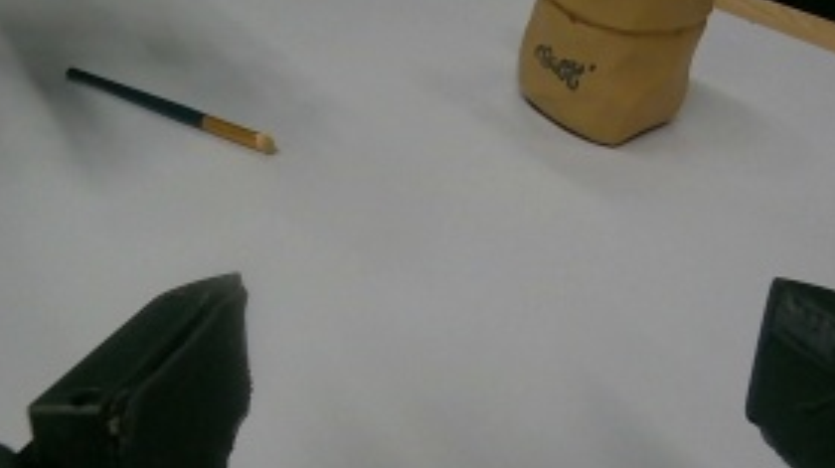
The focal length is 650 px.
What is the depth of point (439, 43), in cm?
39.6
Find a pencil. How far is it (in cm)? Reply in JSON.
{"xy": [201, 120], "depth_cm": 32.3}
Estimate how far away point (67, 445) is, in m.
0.063
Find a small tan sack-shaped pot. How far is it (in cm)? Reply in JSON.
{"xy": [621, 7], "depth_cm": 26.9}
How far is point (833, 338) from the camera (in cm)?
8.0
